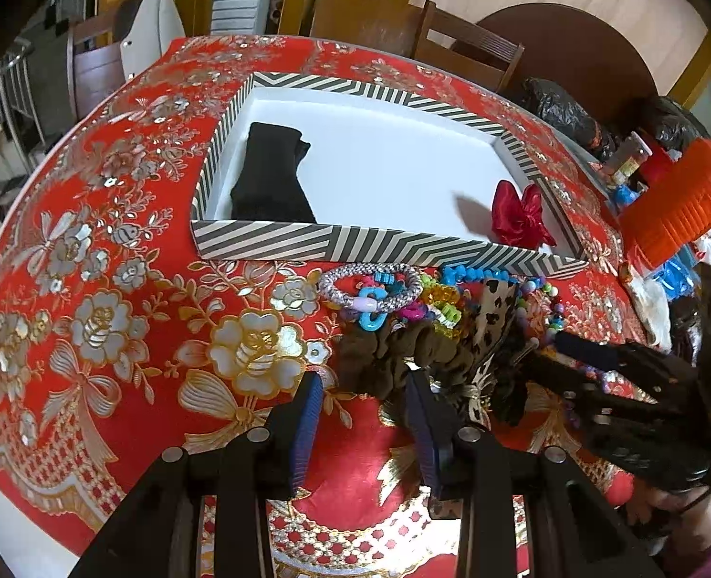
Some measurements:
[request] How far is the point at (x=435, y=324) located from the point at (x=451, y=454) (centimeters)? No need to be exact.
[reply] In the real scene, the point at (x=435, y=324) and the point at (x=451, y=454) are separated by 10 cm, point to point.
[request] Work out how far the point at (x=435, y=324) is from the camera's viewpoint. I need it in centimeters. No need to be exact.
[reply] From the viewpoint of this photo, the point at (x=435, y=324) is 16 cm away.
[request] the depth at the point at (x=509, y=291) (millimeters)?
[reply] In camera coordinates, the point at (x=509, y=291) has a depth of 159 mm.
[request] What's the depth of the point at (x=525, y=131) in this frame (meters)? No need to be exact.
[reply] Along the camera's viewing axis, the point at (x=525, y=131) is 0.45 m out.
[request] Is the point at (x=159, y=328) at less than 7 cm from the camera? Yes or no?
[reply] No
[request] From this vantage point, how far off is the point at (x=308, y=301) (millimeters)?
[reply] Relative to the camera, the point at (x=308, y=301) sits at a depth of 170 mm.
